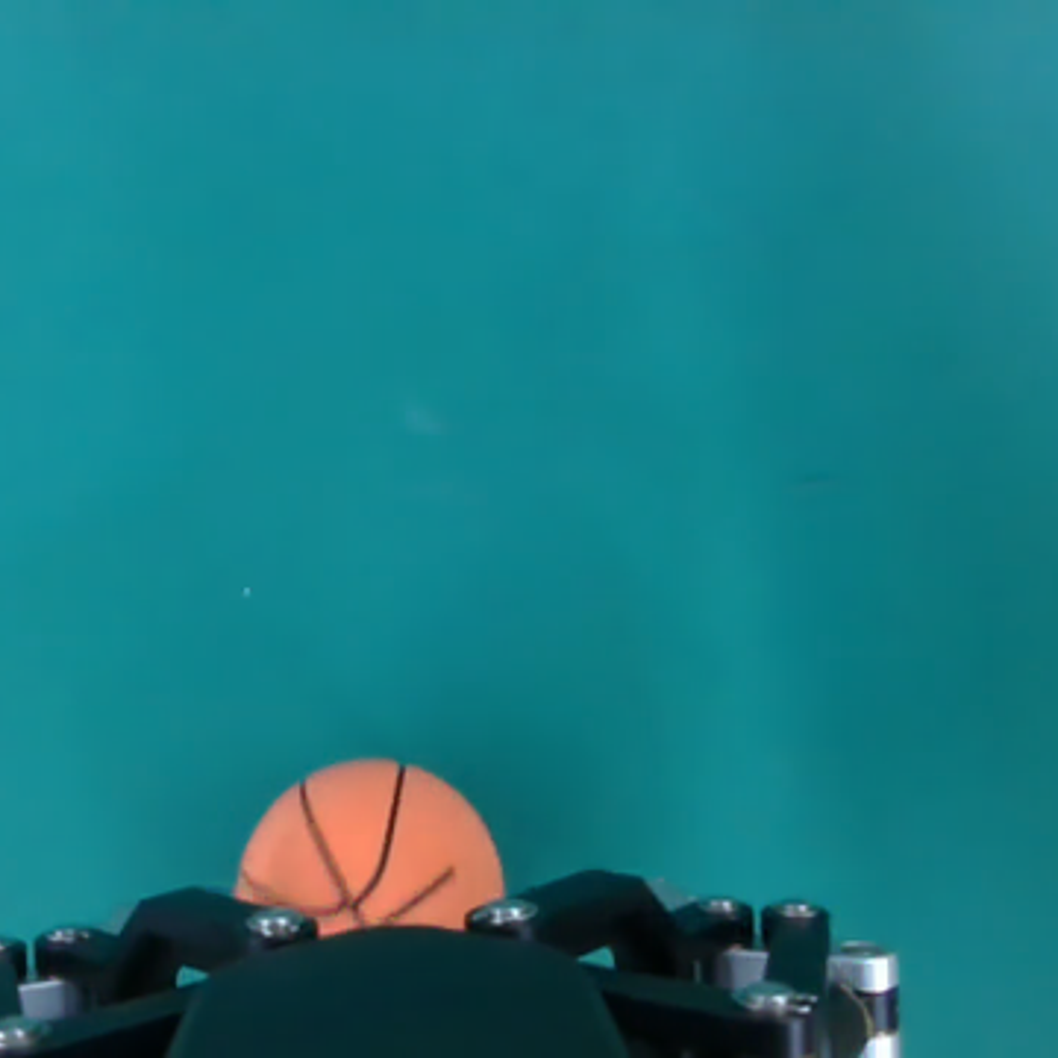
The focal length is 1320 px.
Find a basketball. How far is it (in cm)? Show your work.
Position in the image: (371, 853)
Opposite edges: (246, 852), (492, 840)
Apparent size = sqrt((492 - 246)**2 + (852 - 840)**2) = 246 px
Actual size ~ 5.3 cm
Depth = focal length * actual size / apparent size = 1320 * 5.3 / 246 = 28.4 cm
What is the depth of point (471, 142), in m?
0.332
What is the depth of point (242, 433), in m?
0.331
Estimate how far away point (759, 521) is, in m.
0.327
